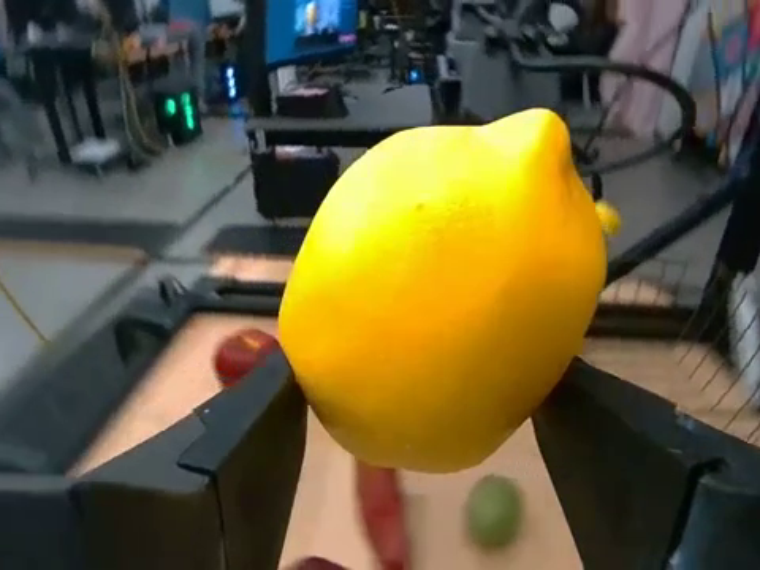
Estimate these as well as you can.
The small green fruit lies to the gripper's right.
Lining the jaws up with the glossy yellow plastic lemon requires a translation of 1 millimeter to the right and 30 millimeters up.
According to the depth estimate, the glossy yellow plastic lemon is 77 millimeters from the camera.
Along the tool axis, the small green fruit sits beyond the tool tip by 255 millimeters.
